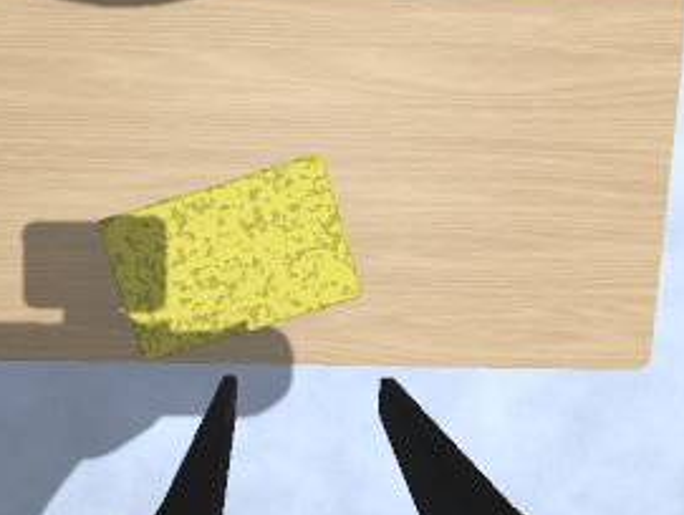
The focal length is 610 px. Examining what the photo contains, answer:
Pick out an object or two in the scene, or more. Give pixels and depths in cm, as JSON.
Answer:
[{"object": "sponge", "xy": [230, 258], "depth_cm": 27.9}]

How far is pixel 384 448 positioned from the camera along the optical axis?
34.3 cm

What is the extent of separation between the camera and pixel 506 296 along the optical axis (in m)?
0.340

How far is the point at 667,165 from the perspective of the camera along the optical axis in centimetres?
34.2

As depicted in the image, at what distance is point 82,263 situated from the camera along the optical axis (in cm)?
30.4

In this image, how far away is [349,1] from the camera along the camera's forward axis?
307mm

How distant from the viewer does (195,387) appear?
323mm

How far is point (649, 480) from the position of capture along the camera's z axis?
0.368m
